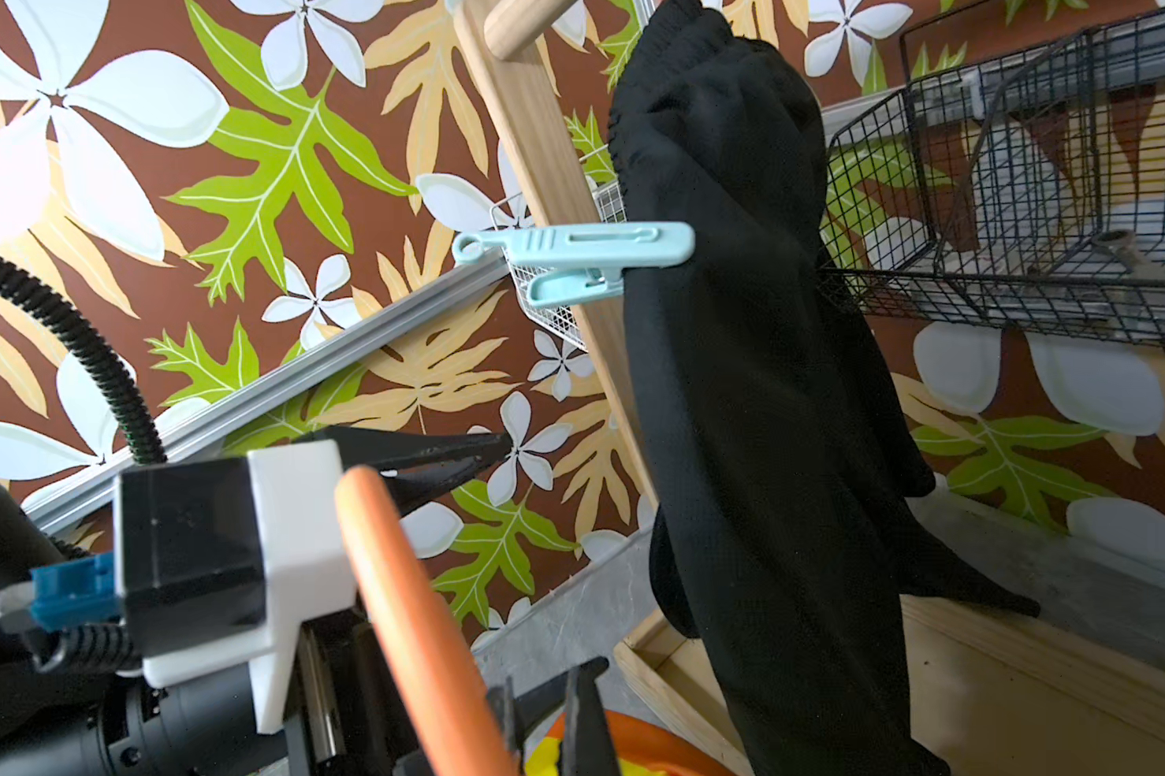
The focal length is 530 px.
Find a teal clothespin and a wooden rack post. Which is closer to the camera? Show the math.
Teal clothespin: pixel (587, 253), depth ≈ 16.8 cm
Wooden rack post: pixel (513, 86), depth ≈ 36.4 cm
Depths: 16.8 < 36.4
Answer: teal clothespin
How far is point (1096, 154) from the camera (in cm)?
34.8
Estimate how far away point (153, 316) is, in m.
0.525
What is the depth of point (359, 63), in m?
0.536
